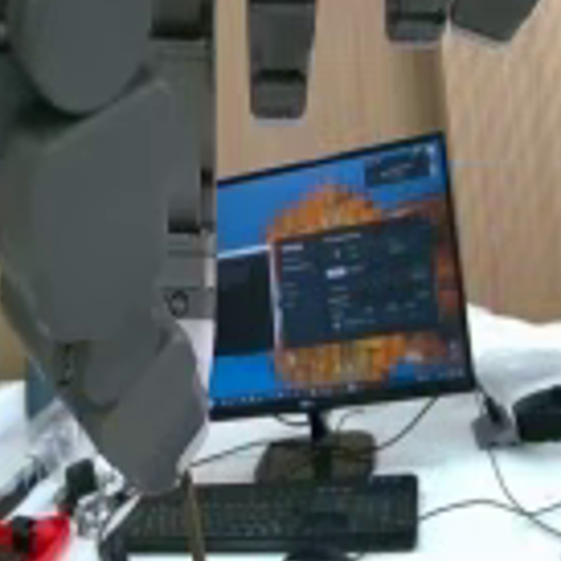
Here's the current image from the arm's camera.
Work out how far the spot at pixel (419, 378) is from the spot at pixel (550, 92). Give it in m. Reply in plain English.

As the crow flies, the spot at pixel (419, 378) to the spot at pixel (550, 92) is 1.858 m.

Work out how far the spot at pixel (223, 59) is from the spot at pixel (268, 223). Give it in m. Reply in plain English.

As the crow flies, the spot at pixel (223, 59) to the spot at pixel (268, 223) is 1.881 m.

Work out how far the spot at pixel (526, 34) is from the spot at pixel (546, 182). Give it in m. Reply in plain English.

As the crow flies, the spot at pixel (526, 34) to the spot at pixel (546, 182) is 0.480 m.

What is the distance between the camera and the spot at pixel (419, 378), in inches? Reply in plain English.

From the viewpoint of this photo, the spot at pixel (419, 378) is 36.6 in away.

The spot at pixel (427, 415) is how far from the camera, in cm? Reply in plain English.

The estimated depth of the spot at pixel (427, 415) from the camera is 112.3 cm.

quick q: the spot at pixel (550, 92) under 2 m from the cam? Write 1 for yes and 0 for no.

0

